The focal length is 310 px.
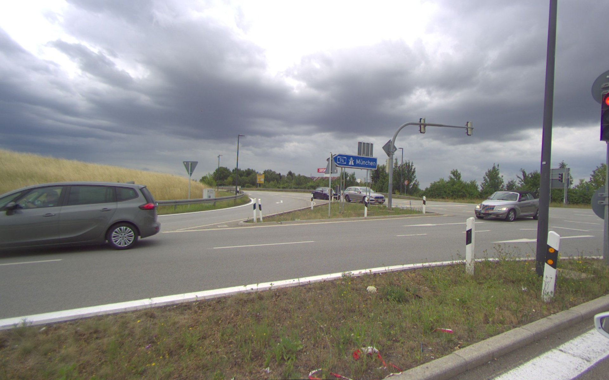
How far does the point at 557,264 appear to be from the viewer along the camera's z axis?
6142mm

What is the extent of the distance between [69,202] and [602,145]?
459 inches

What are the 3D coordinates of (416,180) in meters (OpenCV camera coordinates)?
(17.72, -1.87, 50.36)

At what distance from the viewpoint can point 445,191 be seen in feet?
146

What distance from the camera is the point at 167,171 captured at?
36034 mm

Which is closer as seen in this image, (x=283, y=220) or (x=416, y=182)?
(x=283, y=220)

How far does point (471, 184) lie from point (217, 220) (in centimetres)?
4086

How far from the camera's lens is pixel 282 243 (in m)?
8.24

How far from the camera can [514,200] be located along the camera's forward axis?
51.8 ft

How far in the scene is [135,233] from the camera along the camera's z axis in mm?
7838

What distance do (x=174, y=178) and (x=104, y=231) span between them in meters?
27.7

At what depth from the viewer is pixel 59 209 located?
7.08 metres

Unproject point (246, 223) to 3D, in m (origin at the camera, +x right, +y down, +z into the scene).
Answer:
(-2.44, 1.22, 12.71)

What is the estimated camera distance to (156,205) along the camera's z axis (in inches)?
316

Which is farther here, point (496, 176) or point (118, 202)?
point (496, 176)

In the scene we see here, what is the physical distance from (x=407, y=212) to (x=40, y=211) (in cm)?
1539

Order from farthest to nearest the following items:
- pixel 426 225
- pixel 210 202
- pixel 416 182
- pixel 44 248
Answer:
pixel 416 182, pixel 210 202, pixel 426 225, pixel 44 248

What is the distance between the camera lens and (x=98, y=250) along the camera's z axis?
7.28 meters

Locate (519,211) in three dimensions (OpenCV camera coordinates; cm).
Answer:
(1075, 94, 1582)

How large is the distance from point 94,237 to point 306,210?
13.0m

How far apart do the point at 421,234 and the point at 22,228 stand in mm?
10565

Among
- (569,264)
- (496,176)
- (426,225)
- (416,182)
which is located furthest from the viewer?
(416,182)

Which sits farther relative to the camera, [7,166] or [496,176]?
[496,176]
